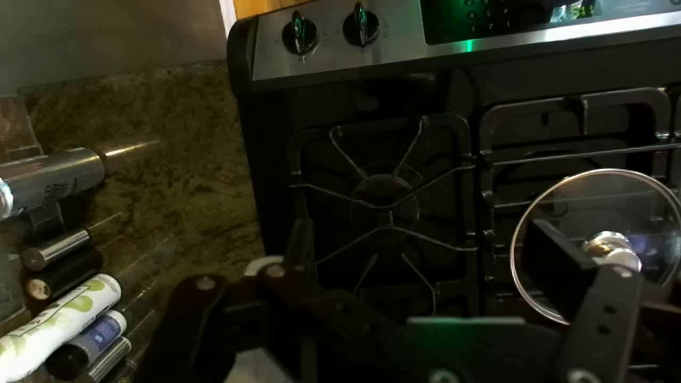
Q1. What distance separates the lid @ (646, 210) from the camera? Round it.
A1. About 0.44 metres

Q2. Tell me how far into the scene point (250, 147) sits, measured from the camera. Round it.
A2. About 0.51 metres

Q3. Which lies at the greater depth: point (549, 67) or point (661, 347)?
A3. Point (549, 67)

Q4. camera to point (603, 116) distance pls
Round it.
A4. About 0.45 metres

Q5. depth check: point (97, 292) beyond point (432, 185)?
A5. Yes

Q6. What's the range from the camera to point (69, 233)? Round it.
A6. About 0.56 metres

